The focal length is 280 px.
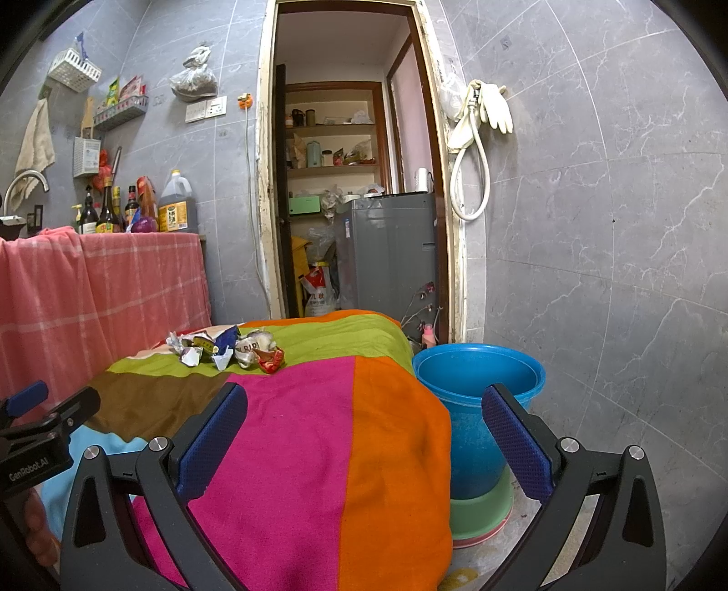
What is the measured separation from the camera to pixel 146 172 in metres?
0.753

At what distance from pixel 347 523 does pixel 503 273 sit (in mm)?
1004

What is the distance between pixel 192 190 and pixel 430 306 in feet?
3.844

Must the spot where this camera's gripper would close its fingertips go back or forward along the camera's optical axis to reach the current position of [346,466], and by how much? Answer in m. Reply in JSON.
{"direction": "forward", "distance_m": 0.079}

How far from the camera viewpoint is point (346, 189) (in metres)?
2.189

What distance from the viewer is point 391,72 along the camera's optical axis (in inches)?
65.21

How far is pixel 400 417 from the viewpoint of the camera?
26.4 centimetres

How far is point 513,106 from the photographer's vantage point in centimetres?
66.7

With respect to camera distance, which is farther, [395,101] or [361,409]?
[395,101]

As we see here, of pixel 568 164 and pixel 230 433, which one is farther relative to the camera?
pixel 568 164

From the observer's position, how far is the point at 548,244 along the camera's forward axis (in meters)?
0.697

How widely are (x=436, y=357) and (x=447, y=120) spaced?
945mm

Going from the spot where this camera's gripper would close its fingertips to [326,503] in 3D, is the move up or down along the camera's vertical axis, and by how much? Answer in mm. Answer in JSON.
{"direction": "down", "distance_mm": 112}

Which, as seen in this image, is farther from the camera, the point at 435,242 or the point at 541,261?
the point at 435,242

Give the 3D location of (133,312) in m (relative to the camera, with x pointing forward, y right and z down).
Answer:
(0.425, -0.458, 0.018)

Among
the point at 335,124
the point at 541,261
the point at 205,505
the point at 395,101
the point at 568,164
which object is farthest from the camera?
the point at 335,124

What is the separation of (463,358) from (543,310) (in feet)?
1.266

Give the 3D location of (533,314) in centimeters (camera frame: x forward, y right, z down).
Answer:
(80.3, 57.1, 3.7)

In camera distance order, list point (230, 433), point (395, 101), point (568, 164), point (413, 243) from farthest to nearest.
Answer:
point (395, 101)
point (413, 243)
point (568, 164)
point (230, 433)

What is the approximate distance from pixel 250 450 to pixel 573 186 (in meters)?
0.871

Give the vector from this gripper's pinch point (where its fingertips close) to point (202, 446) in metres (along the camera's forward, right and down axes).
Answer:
(-0.061, -0.051, 0.008)

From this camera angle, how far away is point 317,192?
214.2 cm

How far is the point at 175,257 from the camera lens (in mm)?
624

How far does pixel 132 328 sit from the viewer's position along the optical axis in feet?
1.365

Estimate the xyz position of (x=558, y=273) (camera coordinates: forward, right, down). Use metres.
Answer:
(0.671, 0.579, -0.086)

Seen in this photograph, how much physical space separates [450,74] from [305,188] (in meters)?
1.529

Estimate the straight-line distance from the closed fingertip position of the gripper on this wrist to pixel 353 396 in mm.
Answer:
163
